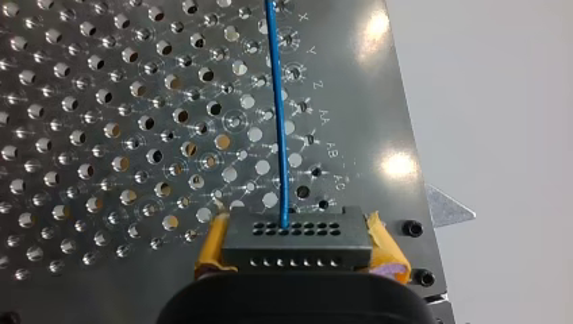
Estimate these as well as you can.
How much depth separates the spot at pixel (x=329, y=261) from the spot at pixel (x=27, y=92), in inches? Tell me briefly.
Just about 5.0 inches.
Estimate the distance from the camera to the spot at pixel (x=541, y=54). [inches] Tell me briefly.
Estimated at 10.3 inches.
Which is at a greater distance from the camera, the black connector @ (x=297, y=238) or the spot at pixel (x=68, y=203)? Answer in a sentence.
It's the spot at pixel (x=68, y=203).
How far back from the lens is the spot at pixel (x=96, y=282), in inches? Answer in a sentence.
Its depth is about 9.4 inches.
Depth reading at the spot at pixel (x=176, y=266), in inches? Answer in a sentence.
It's about 9.4 inches away.
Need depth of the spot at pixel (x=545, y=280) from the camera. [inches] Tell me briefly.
Maybe 10.5 inches.
